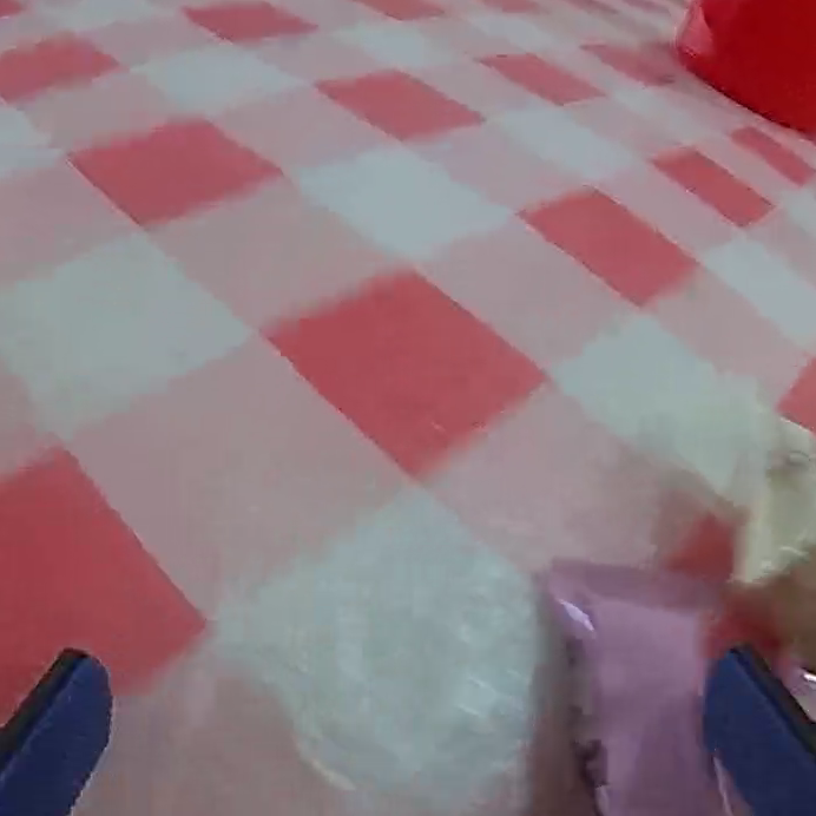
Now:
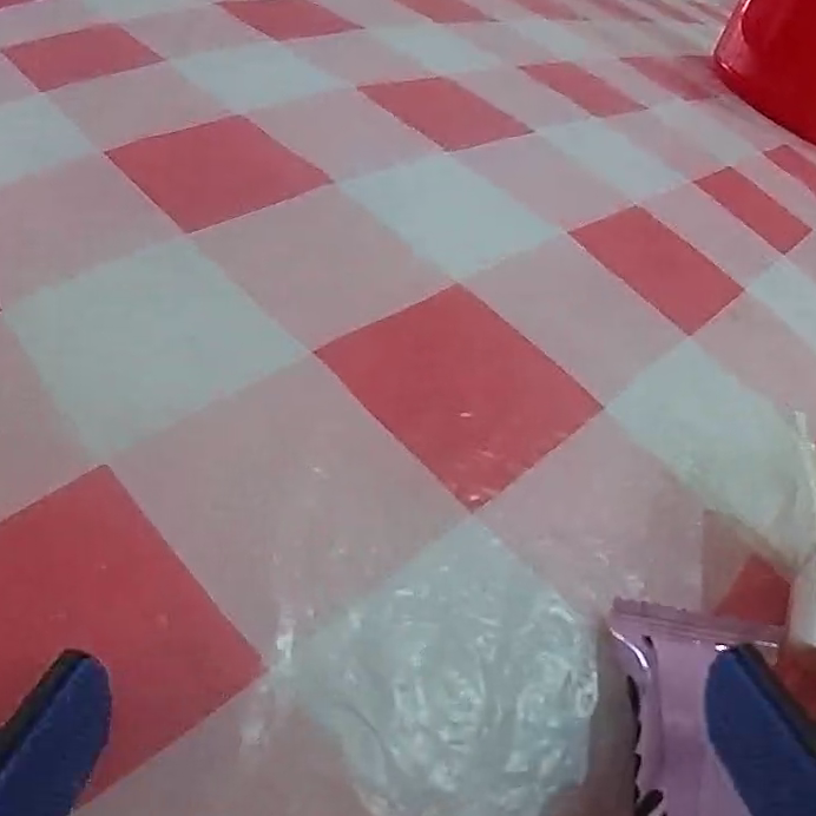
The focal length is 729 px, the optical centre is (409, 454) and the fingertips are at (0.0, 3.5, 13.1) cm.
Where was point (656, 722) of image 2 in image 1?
[598, 677]
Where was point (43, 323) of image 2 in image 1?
[8, 318]
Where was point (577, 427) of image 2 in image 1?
[524, 398]
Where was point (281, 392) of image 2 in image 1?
[231, 372]
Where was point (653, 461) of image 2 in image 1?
[601, 428]
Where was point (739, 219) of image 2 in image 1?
[697, 197]
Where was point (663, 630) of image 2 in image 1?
[606, 588]
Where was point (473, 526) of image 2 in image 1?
[417, 493]
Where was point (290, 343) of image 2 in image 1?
[241, 328]
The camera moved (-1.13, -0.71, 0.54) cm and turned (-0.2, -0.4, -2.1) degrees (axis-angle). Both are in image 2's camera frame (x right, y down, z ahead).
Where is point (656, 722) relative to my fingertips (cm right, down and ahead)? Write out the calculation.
In image 1: (598, 677)
Lens distortion: too large to triangulate
Depth by eye ≈ 12.6 cm
Right of the camera ≈ 4.7 cm
Down from the camera ≈ 5.1 cm
From the fingertips = (right, down, depth) − fingertips = (4.7, 5.1, 12.6) − (0.0, 3.5, 13.1) = (4.7, 1.6, -0.5) cm
Would closing now pinch that exact spot? maybe
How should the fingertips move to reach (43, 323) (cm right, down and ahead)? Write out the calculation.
In image 1: (8, 318)
Lens distortion: too large to triangulate
Depth by eye ≈ 15.9 cm
Right of the camera ≈ -8.9 cm
Down from the camera ≈ -3.2 cm
From the fingertips = (right, down, depth) − fingertips = (-8.9, -3.2, 15.9) − (0.0, 3.5, 13.1) = (-8.9, -6.7, 2.8) cm
Would closing now pinch that exact spot? no
